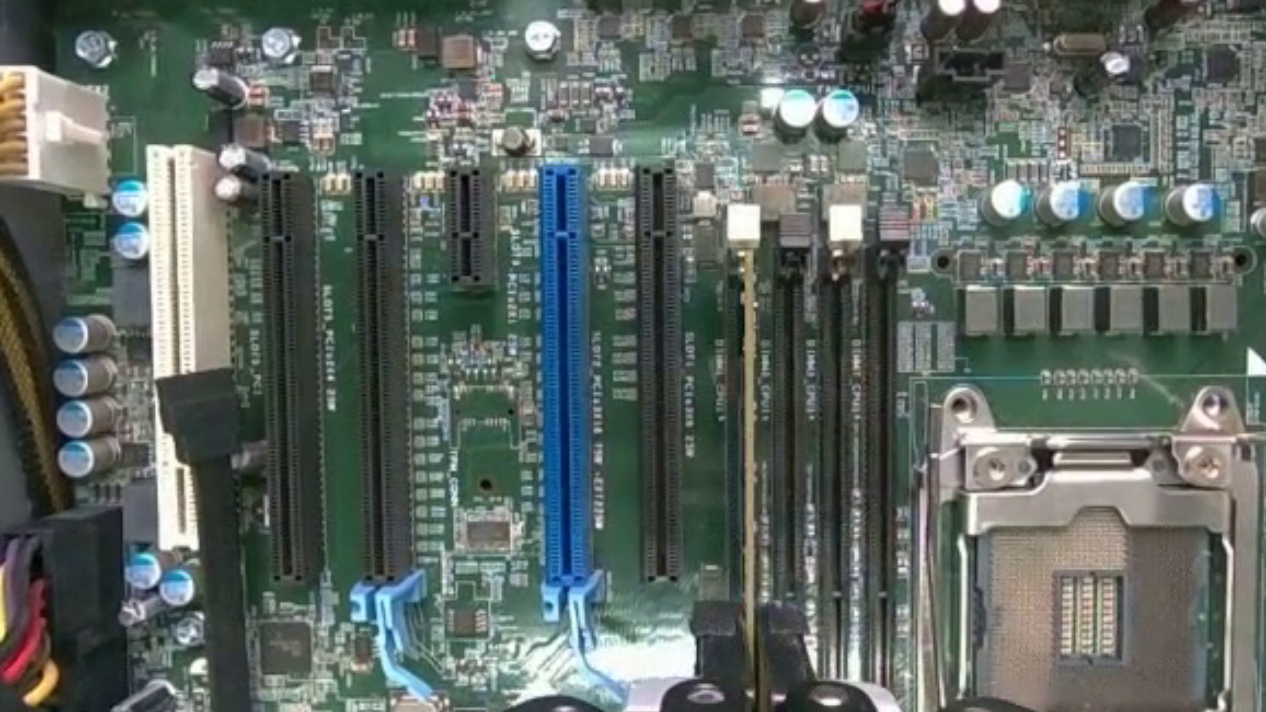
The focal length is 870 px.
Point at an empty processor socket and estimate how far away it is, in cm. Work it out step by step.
Pixel: (1091, 601)
Edge pixels: (953, 574), (1257, 576)
Apparent size = sqrt((1257 - 953)^2 + (576 - 574)^2) = 304 px
Physical size ≈ 6.9 cm
Distance = focal length * physical size / apparent size = 870 * 6.9 / 304 = 19.7 cm
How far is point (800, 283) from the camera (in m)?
0.19
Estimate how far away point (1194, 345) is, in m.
0.19
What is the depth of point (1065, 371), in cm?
19.2
